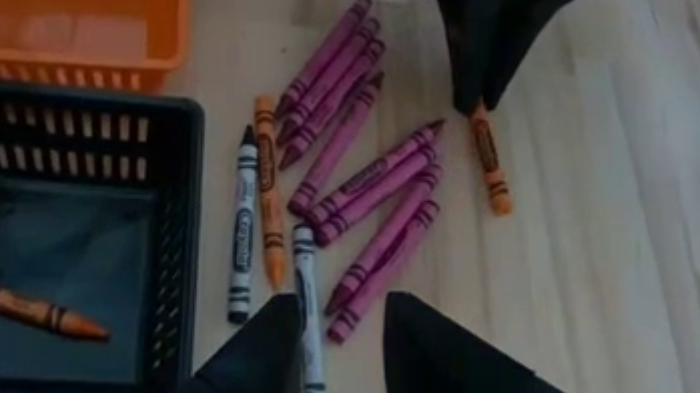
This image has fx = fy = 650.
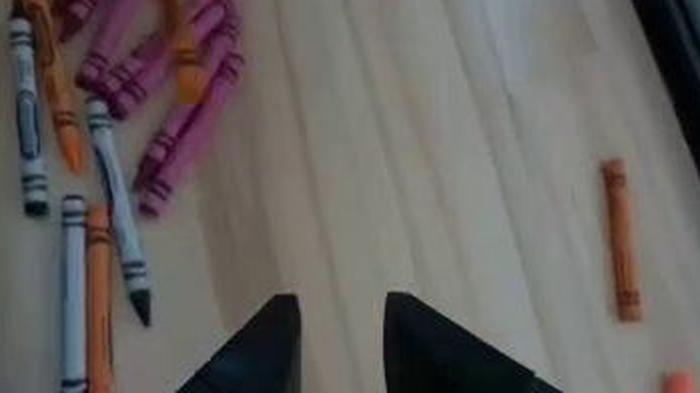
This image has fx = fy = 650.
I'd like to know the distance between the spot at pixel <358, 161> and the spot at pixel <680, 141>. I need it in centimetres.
19.8 cm
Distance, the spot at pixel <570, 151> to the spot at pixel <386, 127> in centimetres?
10.3 cm
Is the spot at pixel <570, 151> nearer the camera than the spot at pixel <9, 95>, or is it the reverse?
The spot at pixel <9, 95>
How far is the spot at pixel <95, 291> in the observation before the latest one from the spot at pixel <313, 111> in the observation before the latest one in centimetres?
12.9 cm
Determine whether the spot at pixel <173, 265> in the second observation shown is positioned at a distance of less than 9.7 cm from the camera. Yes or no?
No
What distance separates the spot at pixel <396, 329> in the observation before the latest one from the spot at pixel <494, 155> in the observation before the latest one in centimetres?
23.7 cm
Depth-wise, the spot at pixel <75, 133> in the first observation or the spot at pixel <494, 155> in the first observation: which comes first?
The spot at pixel <75, 133> in the first observation
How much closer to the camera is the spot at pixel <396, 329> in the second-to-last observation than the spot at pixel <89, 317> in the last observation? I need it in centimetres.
11.8 cm
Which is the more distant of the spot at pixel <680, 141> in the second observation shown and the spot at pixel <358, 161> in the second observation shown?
The spot at pixel <680, 141> in the second observation shown
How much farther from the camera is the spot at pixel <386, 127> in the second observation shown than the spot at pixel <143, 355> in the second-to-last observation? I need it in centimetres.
6.4 cm
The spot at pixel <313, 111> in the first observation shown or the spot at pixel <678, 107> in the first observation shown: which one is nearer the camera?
The spot at pixel <313, 111> in the first observation shown
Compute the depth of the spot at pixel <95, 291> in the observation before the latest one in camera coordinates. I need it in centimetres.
24.6 cm
